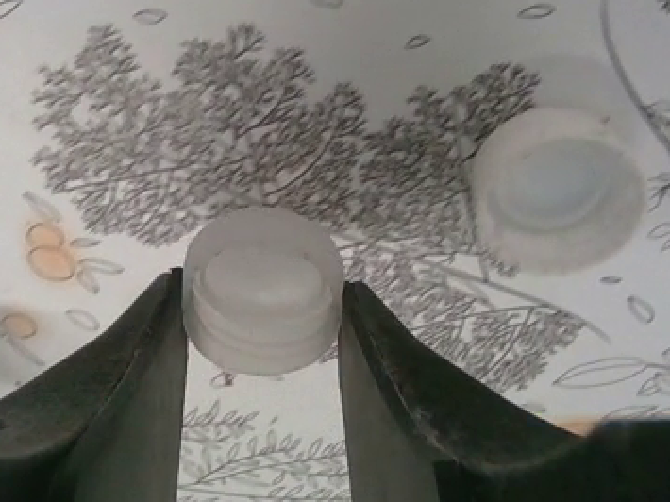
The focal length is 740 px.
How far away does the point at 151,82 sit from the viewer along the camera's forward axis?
5.66 inches

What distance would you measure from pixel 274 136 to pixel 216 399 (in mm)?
80

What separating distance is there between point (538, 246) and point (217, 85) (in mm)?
76

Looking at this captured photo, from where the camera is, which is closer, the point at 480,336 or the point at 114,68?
the point at 114,68

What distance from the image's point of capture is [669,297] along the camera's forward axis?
170mm

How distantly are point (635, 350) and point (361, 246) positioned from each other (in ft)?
0.23

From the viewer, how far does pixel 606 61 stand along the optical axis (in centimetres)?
13.8

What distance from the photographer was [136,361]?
96 mm

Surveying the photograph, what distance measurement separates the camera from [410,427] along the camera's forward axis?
0.08 metres

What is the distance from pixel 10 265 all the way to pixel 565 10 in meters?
0.13

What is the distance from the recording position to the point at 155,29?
13.7cm

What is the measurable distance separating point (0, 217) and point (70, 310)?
29mm

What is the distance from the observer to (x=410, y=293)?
0.17 meters

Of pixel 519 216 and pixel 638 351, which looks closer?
pixel 519 216

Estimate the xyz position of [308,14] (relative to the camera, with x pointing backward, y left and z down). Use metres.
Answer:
(-0.135, 0.005, -0.044)

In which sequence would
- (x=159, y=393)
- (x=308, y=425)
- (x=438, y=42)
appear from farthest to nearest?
(x=308, y=425), (x=438, y=42), (x=159, y=393)

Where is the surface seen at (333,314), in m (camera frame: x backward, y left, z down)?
(-0.144, 0.001, 0.012)

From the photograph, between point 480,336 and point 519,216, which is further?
point 480,336

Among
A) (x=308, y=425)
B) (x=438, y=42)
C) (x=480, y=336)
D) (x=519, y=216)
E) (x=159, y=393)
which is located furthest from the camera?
(x=308, y=425)

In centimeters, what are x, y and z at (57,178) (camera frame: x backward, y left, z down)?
(-15.8, 6.1, -1.6)

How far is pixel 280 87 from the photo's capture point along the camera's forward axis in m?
0.14

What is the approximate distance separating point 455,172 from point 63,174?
0.08 metres

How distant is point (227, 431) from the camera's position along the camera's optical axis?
203 mm
